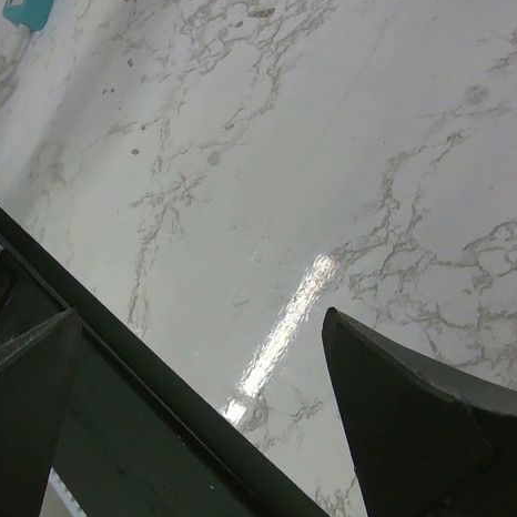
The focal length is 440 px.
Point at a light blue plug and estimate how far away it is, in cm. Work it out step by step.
Location: (26, 16)
Edges: (3, 13), (49, 13)
Size in the image = 49 - 3 = 46 px
Real size ~ 5.6 cm
Distance = focal length * real size / size in the image = 440 * 5.6 / 46 = 53.6 cm
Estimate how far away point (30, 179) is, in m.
0.504
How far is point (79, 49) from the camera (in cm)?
50.0
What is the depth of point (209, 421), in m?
0.338
